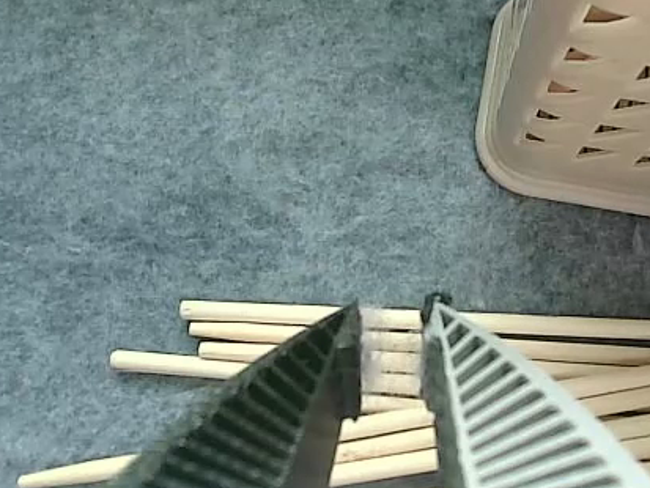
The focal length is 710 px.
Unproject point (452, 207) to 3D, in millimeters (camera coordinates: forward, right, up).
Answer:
(220, 40, 12)

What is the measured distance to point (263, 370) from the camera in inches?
4.52

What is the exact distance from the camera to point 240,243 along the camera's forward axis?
0.728 feet

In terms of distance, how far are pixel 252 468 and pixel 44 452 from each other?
13.8 cm

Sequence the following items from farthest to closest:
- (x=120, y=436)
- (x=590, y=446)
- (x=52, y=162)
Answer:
(x=52, y=162) → (x=120, y=436) → (x=590, y=446)

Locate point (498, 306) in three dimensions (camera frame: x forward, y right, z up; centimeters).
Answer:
(21.0, 5.2, -1.9)

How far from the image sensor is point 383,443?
196 mm

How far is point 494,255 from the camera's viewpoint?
21.5cm

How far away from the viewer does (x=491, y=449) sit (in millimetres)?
92

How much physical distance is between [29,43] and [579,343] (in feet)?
0.668

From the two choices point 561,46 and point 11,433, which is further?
point 11,433

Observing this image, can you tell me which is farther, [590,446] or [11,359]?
[11,359]

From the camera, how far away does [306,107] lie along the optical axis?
23.3 centimetres

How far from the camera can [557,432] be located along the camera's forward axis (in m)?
0.092

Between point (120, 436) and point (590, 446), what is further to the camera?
point (120, 436)

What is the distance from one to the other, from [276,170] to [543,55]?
0.334ft

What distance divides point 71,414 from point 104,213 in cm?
6.1

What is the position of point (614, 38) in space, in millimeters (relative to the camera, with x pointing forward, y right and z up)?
(133, 56, 40)

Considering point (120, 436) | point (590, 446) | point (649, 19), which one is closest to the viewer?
point (590, 446)

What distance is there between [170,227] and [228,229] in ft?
0.059

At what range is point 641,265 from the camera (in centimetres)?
21.0

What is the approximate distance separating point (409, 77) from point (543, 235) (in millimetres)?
68

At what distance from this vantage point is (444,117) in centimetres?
22.8
